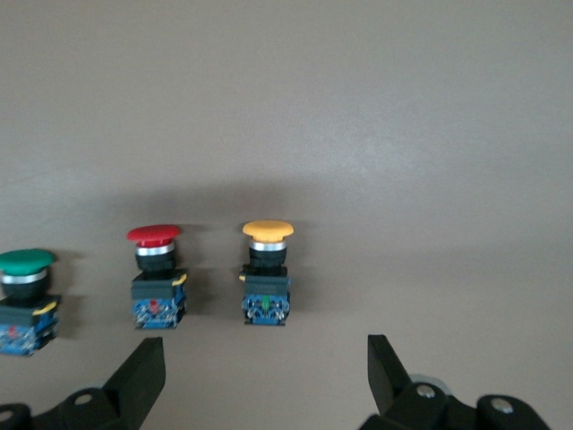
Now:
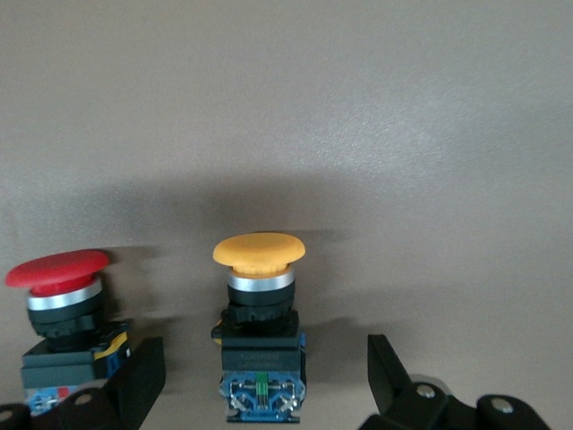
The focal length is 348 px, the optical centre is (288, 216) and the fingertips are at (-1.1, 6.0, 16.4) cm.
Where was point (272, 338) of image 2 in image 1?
[272, 277]
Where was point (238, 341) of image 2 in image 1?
[254, 278]
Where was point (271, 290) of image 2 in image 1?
[274, 251]
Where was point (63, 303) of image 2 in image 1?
[155, 252]
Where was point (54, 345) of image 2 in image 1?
[148, 276]
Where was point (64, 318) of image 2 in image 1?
[156, 261]
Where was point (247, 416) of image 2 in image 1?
[256, 320]
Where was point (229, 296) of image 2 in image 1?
[250, 253]
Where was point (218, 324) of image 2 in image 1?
[242, 269]
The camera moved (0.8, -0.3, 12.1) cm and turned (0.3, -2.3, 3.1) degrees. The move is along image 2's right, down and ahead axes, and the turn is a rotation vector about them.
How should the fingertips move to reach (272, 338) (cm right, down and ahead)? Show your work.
Same point in image 1: (272, 277)
Lens distortion: small
Without the rotation = (272, 277) rotated by (-0.3, 2.3, -3.1) degrees = (289, 279)
Disparity in y = 279 - 338 = -59 px
Pixels from centre = 279 - 216 = 63 px
Depth = (focal length × move down - pixels from centre × move ahead) / disparity = (348 × (-0.3) - 63 × 12.1) / (-59) = (-104.4 - 762.3) / (-59) = -866.7 / (-59) = 14.7 cm
Right of the camera = (x - centre x) × depth / focal length = (272 - 288) × 14.7 / 348 = -0.7 cm
Down from the camera = (y - centre y) × depth / focal length = (338 - 216) × 14.7 / 348 = 5.2 cm
Offset = (right, down, depth) - fingertips = (-0.7, 5.2, 14.7) - (-1.1, 6.0, 16.4) = (0.4, -0.8, -1.7) cm
Between the fingers? yes
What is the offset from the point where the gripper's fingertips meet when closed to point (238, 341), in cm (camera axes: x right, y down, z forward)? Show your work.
Same point in image 1: (254, 278)
Lens distortion: small
Without the rotation = (254, 278) rotated by (-0.3, 2.3, -3.1) degrees = (271, 281)
Disparity in y = 281 - 341 = -60 px
Pixels from centre = 281 - 216 = 65 px
Depth = (focal length × move down - pixels from centre × move ahead) / disparity = (348 × (-0.3) - 65 × 12.1) / (-60) = (-104.4 - 786.5) / (-60) = -890.9 / (-60) = 14.8 cm
Right of the camera = (x - centre x) × depth / focal length = (238 - 288) × 14.8 / 348 = -2.1 cm
Down from the camera = (y - centre y) × depth / focal length = (341 - 216) × 14.8 / 348 = 5.3 cm
Offset = (right, down, depth) - fingertips = (-2.1, 5.3, 14.8) - (-1.1, 6.0, 16.4) = (-1.0, -0.7, -1.6) cm
Between the fingers? yes
